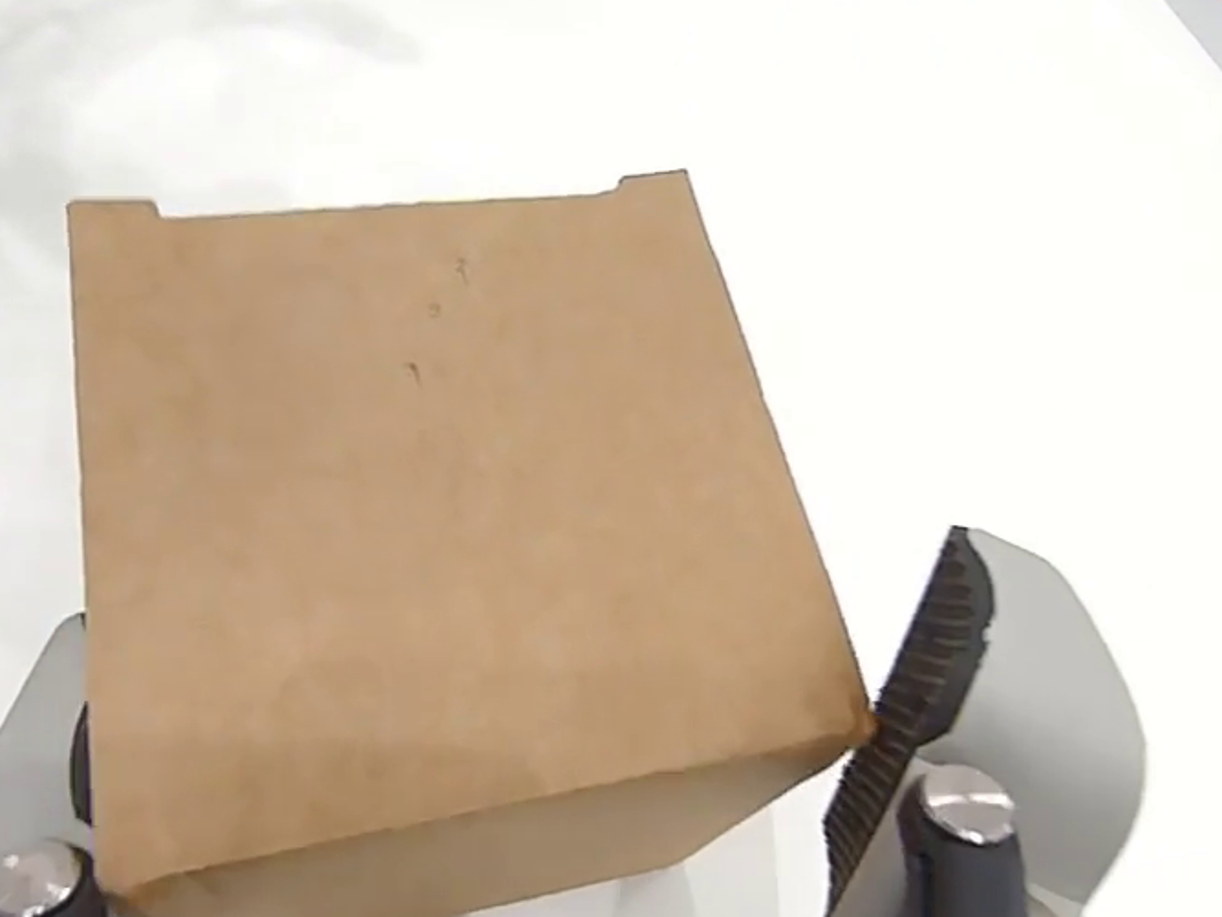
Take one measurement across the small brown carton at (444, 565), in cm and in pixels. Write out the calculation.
True size ≈ 7.6 cm
Opposite edges: (85, 583), (817, 547)
Size in the image = √((817 - 85)² + (583 - 547)²) = 733 px
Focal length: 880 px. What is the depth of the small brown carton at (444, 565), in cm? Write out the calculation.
Distance from the camera = focal length · true size / size in the image = 880 · 7.6 / 733 = 9.1 cm
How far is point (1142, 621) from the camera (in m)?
0.21
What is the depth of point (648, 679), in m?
0.09
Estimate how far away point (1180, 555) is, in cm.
22.2
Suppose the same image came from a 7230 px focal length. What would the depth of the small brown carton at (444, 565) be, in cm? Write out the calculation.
Distance from the camera = focal length · true size / size in the image = 7230 · 7.6 / 733 = 75.0 cm
